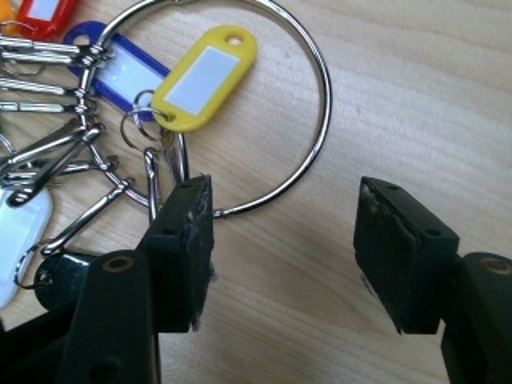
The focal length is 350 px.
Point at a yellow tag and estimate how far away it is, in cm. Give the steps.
Position in the image: (197, 85)
Edge pixels: (180, 59), (227, 96)
Apparent span = √((227 - 180)² + (96 - 59)²) = 60 px
Actual span ≈ 2.2 cm
Depth = focal length × actual span / apparent span = 350 × 2.2 / 60 = 12.8 cm
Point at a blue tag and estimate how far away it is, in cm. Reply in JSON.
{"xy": [133, 74], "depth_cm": 12.5}
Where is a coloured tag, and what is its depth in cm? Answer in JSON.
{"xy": [13, 226], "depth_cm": 12.0}
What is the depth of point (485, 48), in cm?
13.2
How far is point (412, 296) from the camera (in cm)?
7.1
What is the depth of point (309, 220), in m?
0.125
